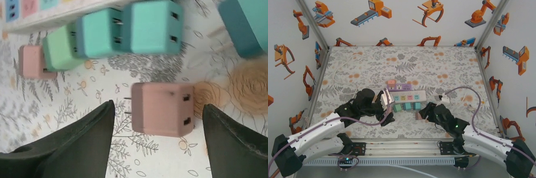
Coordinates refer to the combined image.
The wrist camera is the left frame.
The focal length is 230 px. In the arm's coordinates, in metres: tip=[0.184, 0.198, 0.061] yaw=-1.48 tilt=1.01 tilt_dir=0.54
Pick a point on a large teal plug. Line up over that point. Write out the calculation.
Large teal plug: pixel (267, 8)
Going straight down, the gripper lands at: (177, 105)
Error right in the picture ≈ 0.061 m
Error up in the picture ≈ 0.059 m
Picture right, in the arm's axes = (cos(yaw), sin(yaw)) = (cos(-1.48), sin(-1.48)) = (0.091, -0.996)
Picture up, in the arm's axes = (-sin(yaw), cos(yaw)) = (0.996, 0.091)
Move = error right × picture right + error up × picture up = 0.061 × (0.091, -0.996) + 0.059 × (0.996, 0.091) = (0.064, -0.055) m
Target = tip + move = (0.184, 0.198) + (0.064, -0.055) = (0.248, 0.143) m
Length of the move = √(0.064² + (-0.055)²) = 0.084 m
Lined up before the move (within 0.02 m)? 0.084 ≥ 0.02, so no
